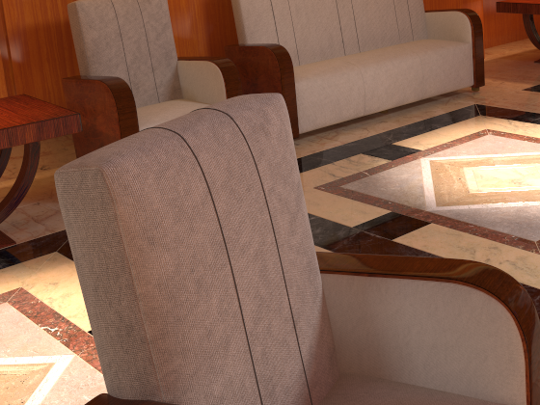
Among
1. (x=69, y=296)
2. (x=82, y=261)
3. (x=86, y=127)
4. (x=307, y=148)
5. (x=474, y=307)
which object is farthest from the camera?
(x=307, y=148)

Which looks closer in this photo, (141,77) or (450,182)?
(450,182)

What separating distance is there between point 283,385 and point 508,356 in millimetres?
432

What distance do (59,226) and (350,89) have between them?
1975 millimetres

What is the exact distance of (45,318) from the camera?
3138 millimetres

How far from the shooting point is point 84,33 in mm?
4445

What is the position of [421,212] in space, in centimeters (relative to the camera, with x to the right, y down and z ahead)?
(67, 5, 374)

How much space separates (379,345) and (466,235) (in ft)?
5.74

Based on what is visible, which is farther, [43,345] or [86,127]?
[86,127]

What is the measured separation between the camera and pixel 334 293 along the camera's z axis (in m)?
1.81

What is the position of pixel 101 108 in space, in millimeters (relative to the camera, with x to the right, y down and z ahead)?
(-816, -461, 4238)

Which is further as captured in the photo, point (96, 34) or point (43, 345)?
point (96, 34)

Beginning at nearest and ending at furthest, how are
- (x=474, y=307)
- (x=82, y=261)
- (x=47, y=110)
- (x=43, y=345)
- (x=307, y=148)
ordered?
1. (x=82, y=261)
2. (x=474, y=307)
3. (x=43, y=345)
4. (x=47, y=110)
5. (x=307, y=148)

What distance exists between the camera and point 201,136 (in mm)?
1508

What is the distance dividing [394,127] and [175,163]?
12.8ft

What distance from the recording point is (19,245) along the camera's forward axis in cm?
387

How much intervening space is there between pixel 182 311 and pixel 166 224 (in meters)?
0.15

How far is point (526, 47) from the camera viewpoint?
7.50 meters

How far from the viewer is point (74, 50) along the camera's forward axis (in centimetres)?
489

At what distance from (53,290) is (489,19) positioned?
17.9ft

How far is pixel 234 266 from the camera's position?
1.52m

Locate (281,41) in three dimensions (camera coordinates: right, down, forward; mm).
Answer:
(66, -1001, 5293)

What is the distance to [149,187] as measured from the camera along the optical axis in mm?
1379
